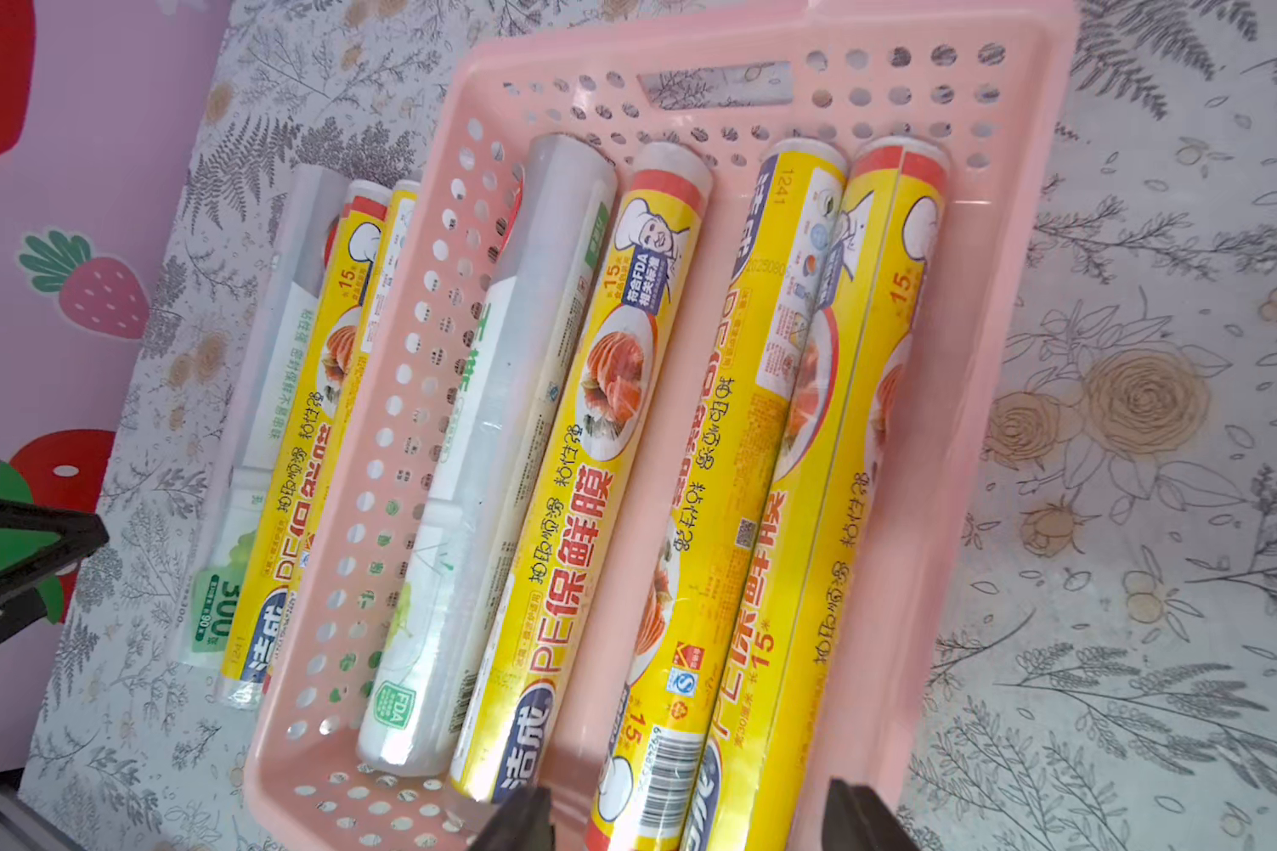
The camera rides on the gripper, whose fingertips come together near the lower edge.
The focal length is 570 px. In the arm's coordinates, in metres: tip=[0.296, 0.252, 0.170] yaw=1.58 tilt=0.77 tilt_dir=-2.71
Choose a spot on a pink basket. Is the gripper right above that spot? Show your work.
Pink basket: pixel (950, 72)
Where the gripper would land: (819, 723)
Error right in the picture: about 0.064 m
Error up in the picture: about 0.210 m
Picture right, in the arm's axes = (cos(yaw), sin(yaw)) = (cos(1.58), sin(1.58)) = (-0.009, 1.000)
Picture up, in the arm's axes = (-sin(yaw), cos(yaw)) = (-1.000, -0.009)
Move = error right * picture right + error up * picture up = 0.064 * (-0.009, 1.000) + 0.210 * (-1.000, -0.009) = (-0.211, 0.062) m
New position = tip + move = (0.296, 0.252) + (-0.211, 0.062) = (0.085, 0.314) m
Distance to move = sqrt((-0.211)^2 + 0.062^2) = 0.220 m
Lined up (within 0.02 m)? 0.220 >= 0.02, so no
